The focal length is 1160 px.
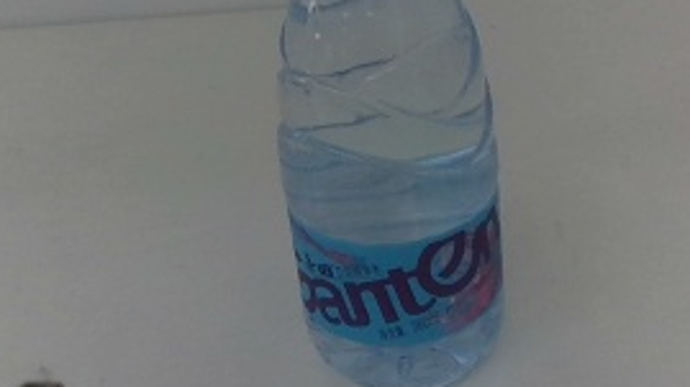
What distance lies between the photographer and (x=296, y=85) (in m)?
0.323

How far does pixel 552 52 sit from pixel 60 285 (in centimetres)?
26.8

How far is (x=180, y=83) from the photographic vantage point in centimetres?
56.8

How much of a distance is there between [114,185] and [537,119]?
0.186 m

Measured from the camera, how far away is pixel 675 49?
0.559 meters

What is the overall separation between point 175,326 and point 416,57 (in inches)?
5.76

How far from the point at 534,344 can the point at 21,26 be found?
380 millimetres

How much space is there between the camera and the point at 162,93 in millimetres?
558

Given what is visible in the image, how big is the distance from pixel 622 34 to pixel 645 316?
0.227 m

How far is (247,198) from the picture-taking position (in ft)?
1.549

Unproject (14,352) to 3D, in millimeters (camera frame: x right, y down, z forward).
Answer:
(-113, 54, 399)

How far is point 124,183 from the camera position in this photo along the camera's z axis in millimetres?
489

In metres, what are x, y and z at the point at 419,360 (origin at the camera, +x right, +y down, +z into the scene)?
(0.023, 0.051, 0.355)

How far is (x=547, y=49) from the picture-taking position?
569 millimetres

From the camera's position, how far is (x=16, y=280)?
0.434 meters

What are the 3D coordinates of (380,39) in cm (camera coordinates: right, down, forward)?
(1.0, -4.1, 30.9)

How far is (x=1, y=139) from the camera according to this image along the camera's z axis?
0.531 m
